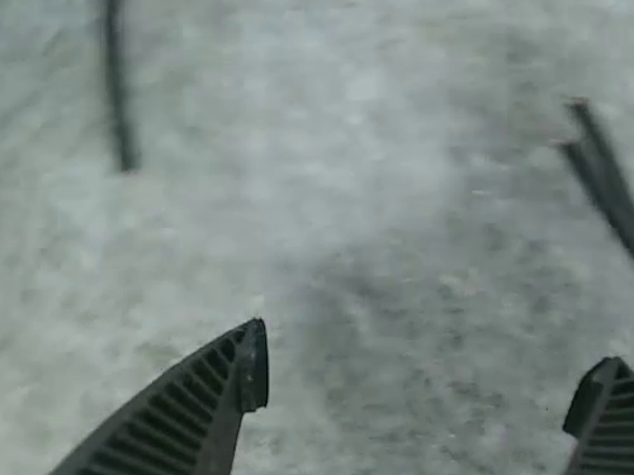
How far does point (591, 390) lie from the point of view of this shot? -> 10.7 centimeters.
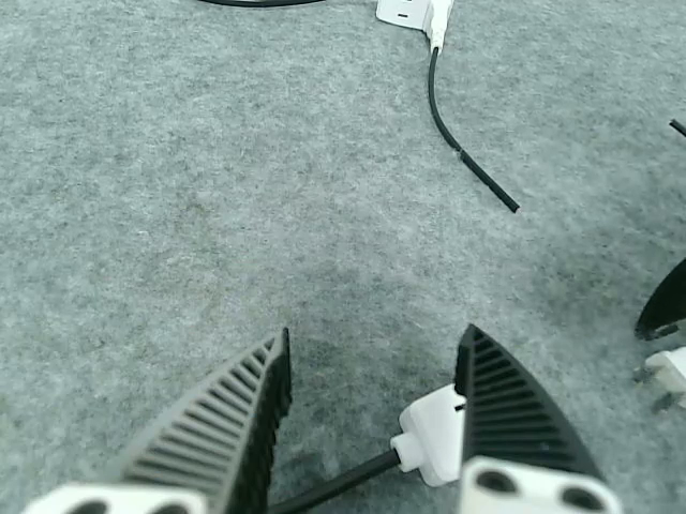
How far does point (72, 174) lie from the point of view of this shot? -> 23.3 centimeters.
